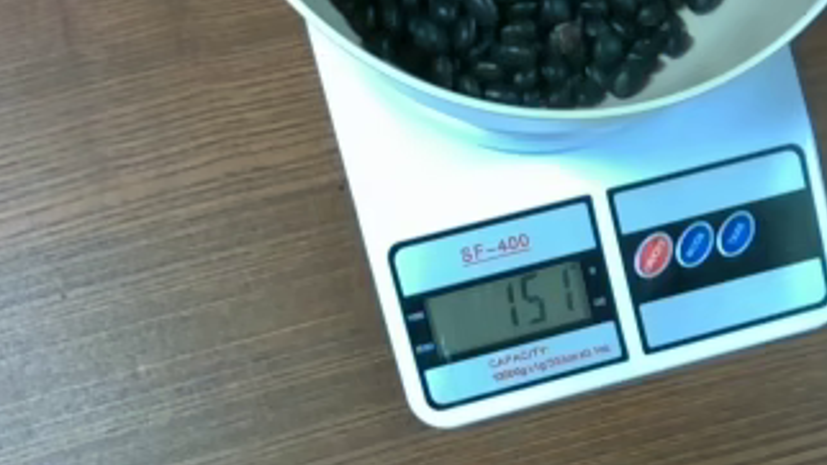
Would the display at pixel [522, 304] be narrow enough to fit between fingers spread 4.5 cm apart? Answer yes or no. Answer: Yes
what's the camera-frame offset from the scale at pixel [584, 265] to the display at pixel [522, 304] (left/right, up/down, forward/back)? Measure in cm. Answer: left by 2.0; down by 1.3; back by 0.0
